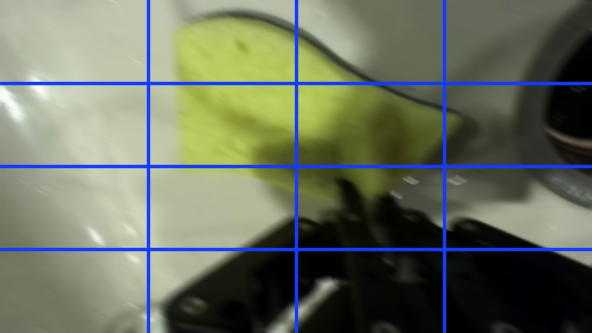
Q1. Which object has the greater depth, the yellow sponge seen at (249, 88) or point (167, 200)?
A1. point (167, 200)

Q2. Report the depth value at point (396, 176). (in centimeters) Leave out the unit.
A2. 15.3

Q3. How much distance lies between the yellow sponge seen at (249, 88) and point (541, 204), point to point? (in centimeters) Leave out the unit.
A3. 14.4

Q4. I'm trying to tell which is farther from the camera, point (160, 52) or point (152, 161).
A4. point (152, 161)

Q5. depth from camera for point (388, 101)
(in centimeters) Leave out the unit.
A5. 14.3

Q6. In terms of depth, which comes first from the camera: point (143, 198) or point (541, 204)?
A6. point (541, 204)

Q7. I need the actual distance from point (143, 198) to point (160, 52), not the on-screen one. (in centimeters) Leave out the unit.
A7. 9.8

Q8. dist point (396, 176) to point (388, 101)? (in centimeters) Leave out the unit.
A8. 3.4

